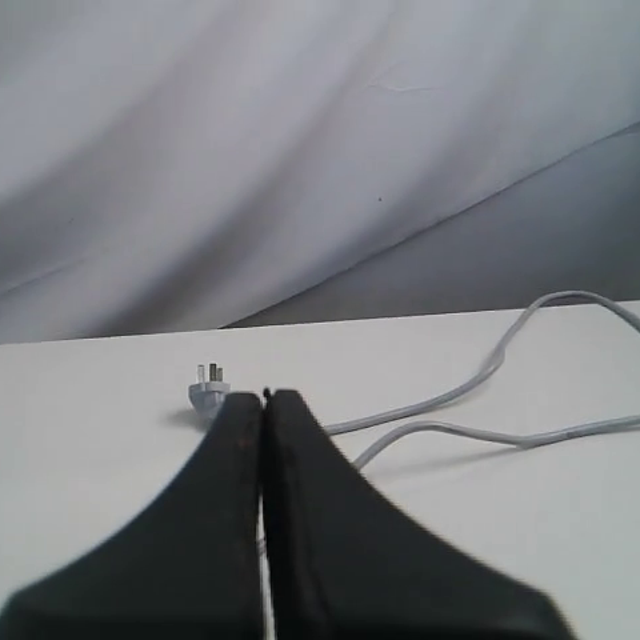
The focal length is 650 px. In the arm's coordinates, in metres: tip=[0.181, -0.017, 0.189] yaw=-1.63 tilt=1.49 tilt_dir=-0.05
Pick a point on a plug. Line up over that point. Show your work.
Plug: pixel (208, 391)
Going straight down, the gripper lands: below the picture
Gap right in the picture ~ -0.055 m
Gap up in the picture ~ 0.351 m
Picture right, in the arm's axes = (cos(yaw), sin(yaw)) = (cos(-1.63), sin(-1.63)) = (-0.059, -0.998)
Picture up, in the arm's axes = (-sin(yaw), cos(yaw)) = (0.998, -0.059)
Move = gap right * picture right + gap up * picture up = -0.055 * (-0.059, -0.998) + 0.351 * (0.998, -0.059) = (0.354, 0.034) m
Goal = tip + move = (0.181, -0.017) + (0.354, 0.034) = (0.535, 0.017) m
Length of the move = sqrt(0.354**2 + 0.034**2) = 0.356 m
Lined up before the move (within 0.02 m)? 0.356 >= 0.02, so no
